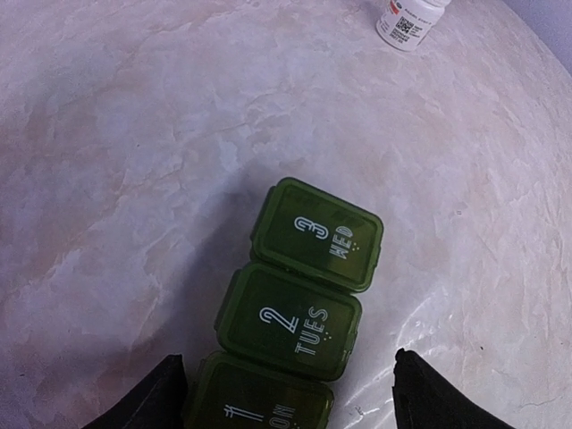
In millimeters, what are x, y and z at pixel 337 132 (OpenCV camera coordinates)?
(24, -39, 145)

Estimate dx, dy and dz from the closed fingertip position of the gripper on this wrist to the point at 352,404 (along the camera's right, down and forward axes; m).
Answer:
(0.024, 0.024, 0.013)

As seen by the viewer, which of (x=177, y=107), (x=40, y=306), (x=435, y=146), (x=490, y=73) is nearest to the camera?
(x=40, y=306)

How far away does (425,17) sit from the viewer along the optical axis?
0.504 feet

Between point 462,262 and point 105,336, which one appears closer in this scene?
point 105,336

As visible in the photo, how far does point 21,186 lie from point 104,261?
0.177 ft

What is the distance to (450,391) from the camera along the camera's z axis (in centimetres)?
6.4

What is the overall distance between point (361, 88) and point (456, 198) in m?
0.079

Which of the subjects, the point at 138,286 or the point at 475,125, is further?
the point at 475,125

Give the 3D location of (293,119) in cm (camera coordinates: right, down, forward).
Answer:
(0.3, -4.4, 14.1)

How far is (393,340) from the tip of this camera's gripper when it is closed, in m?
0.050

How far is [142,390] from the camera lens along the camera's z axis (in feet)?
0.228

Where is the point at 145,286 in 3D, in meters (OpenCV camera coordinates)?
(-0.051, 0.026, 0.103)

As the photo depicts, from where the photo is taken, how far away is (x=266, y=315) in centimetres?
8.7

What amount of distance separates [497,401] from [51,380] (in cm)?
20.6

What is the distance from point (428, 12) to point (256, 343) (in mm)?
196

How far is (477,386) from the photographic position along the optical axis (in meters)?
0.121

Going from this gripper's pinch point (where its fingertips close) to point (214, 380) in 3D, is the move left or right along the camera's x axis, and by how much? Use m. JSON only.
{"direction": "left", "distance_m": 0.022}

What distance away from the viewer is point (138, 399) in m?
0.065

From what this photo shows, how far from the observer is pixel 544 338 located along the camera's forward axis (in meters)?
0.141

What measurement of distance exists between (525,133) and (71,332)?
31.0 centimetres

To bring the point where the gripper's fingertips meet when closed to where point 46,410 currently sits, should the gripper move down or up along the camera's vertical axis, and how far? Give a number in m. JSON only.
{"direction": "down", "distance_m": 0.022}

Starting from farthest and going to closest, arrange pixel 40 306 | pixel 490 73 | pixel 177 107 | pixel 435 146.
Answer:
pixel 490 73 → pixel 435 146 → pixel 177 107 → pixel 40 306

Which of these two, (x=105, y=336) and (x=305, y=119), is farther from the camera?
(x=305, y=119)

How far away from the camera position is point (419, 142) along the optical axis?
0.157 meters

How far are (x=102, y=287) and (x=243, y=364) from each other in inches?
2.34

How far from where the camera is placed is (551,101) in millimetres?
244
